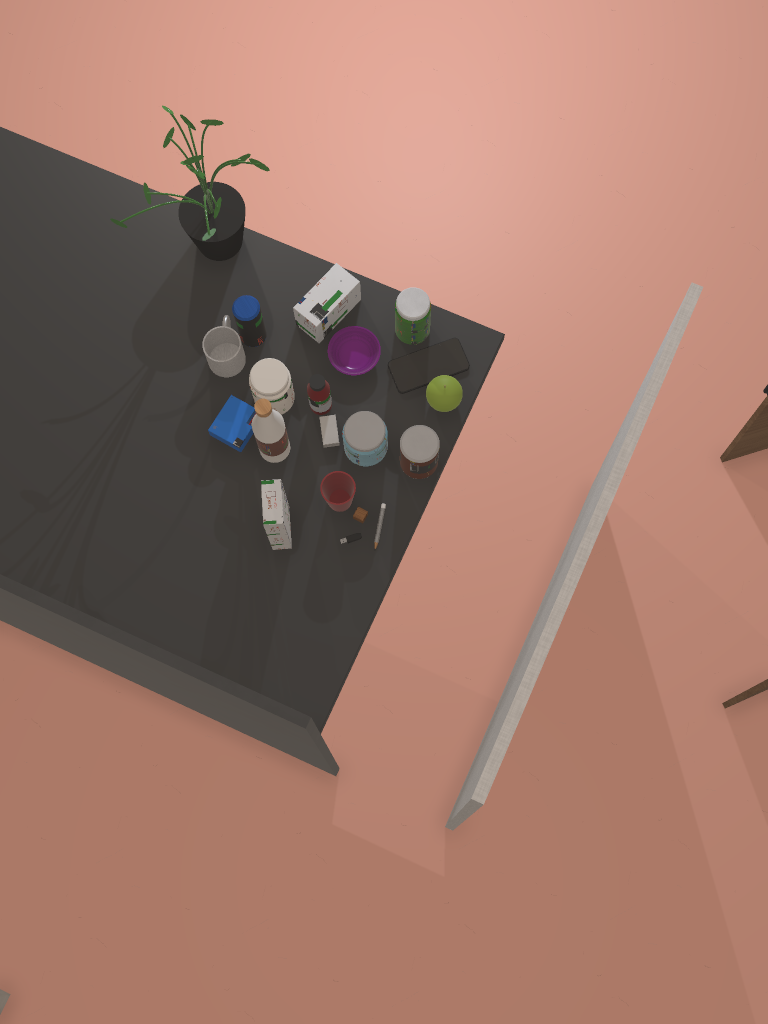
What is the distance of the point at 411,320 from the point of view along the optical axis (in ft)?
8.046

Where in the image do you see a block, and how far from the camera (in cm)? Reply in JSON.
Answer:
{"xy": [329, 431], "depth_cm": 249.6}

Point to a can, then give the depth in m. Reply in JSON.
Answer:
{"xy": [249, 320], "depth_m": 2.441}

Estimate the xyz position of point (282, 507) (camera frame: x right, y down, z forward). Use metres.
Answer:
(-0.180, -0.008, 2.287)

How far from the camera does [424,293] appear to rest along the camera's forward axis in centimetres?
245.5

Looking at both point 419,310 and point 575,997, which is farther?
point 575,997

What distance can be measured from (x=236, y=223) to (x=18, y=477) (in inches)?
25.52

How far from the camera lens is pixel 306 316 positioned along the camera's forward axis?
2.493 meters

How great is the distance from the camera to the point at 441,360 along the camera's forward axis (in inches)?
100.17

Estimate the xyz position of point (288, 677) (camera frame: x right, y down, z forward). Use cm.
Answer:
(-17.6, 30.6, 238.6)

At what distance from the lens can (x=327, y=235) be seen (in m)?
3.381

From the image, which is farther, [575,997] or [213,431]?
[575,997]

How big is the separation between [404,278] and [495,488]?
2.003 feet

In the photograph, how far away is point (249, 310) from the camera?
244.1 cm

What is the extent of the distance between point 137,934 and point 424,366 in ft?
4.731

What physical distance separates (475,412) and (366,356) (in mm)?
742

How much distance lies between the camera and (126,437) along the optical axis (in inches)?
99.10

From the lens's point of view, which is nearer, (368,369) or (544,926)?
(368,369)

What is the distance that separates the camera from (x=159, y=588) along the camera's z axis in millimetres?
2435
